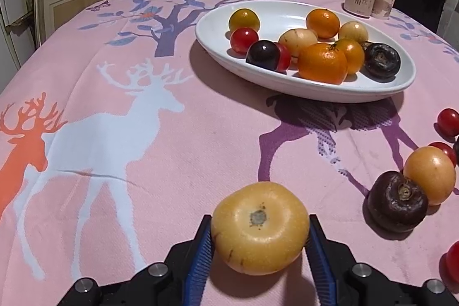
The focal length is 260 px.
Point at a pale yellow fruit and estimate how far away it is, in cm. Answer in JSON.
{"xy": [259, 229], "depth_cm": 9.8}
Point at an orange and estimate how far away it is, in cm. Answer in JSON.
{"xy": [323, 63], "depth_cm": 20.3}
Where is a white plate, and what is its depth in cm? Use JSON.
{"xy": [277, 16], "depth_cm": 33.8}
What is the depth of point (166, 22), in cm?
33.4
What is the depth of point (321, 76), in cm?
20.7
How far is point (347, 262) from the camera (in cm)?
8.3
